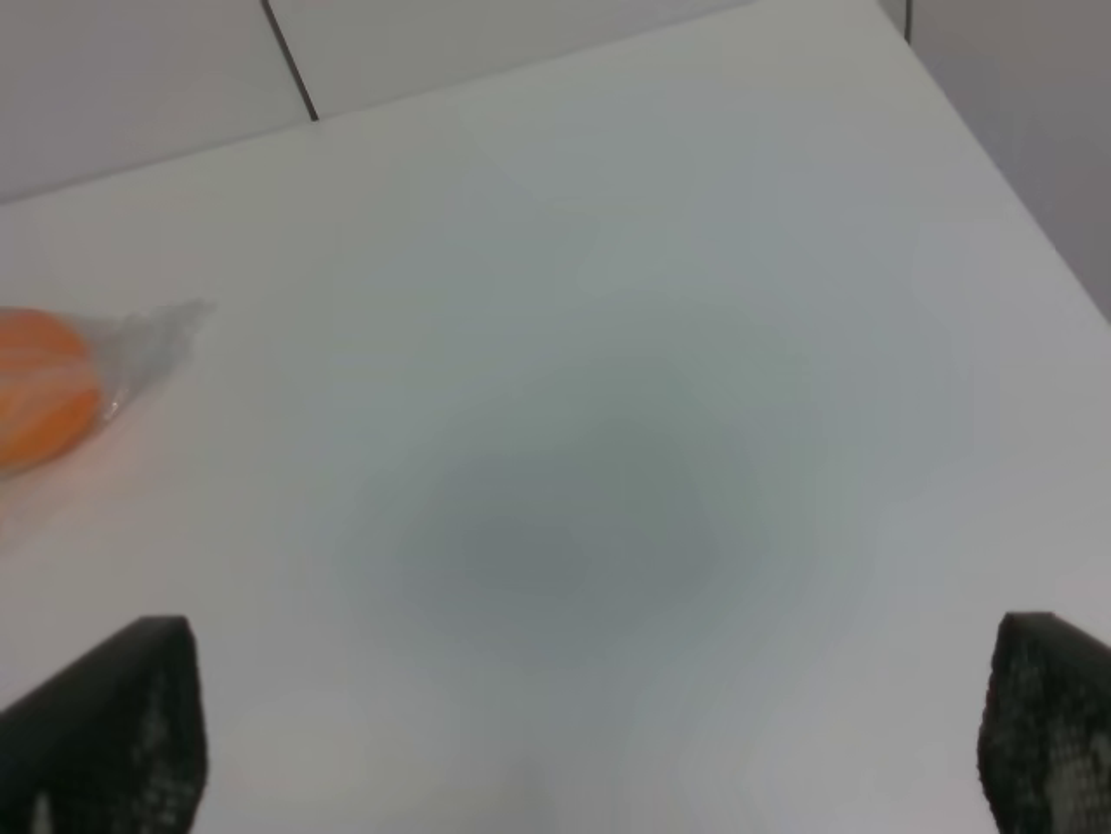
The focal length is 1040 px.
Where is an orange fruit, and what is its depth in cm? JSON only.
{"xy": [47, 372], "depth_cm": 48.4}
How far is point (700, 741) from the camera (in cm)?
35.7
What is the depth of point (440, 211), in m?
0.57
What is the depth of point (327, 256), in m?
0.57
